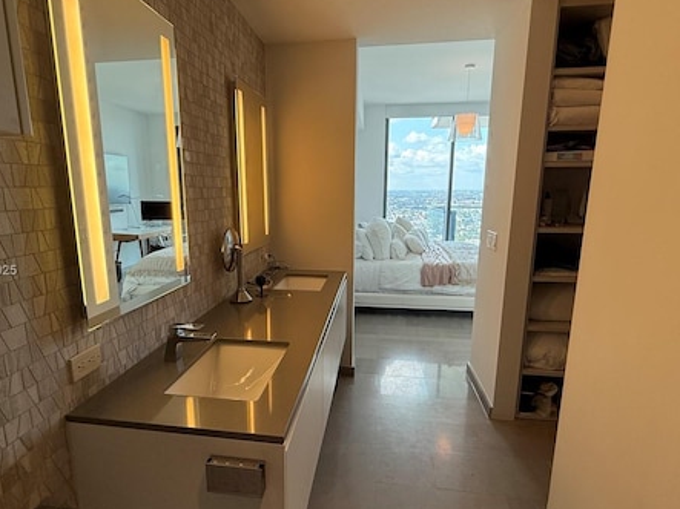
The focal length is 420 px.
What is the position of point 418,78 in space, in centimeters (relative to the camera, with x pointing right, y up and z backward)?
(94, 216, -534)

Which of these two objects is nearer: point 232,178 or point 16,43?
point 16,43

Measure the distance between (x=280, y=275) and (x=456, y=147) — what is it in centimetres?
508

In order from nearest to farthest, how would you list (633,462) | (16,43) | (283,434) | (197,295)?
1. (16,43)
2. (283,434)
3. (633,462)
4. (197,295)

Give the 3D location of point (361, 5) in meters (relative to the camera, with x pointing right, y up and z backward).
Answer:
(0.11, 1.42, -2.46)

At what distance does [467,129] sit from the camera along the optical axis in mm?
5080

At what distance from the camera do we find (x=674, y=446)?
117cm

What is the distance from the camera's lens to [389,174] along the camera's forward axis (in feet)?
24.3

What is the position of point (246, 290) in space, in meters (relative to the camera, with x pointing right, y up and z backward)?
(-0.57, -0.22, -2.48)

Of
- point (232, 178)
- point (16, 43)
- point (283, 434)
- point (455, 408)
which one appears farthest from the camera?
point (455, 408)

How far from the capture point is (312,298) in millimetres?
2500

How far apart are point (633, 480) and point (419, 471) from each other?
118 cm

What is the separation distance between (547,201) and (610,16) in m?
1.08

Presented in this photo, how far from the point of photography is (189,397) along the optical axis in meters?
1.25

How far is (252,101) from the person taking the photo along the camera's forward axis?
2.64 metres

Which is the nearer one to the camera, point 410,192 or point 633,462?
point 633,462

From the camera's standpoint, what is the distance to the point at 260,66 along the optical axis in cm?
299

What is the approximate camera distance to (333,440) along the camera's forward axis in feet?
8.27

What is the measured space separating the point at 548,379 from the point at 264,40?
3.12 m

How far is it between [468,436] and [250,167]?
2180mm

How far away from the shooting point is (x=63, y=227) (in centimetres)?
109

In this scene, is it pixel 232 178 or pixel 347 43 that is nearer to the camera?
pixel 232 178

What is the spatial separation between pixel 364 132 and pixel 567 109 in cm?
492
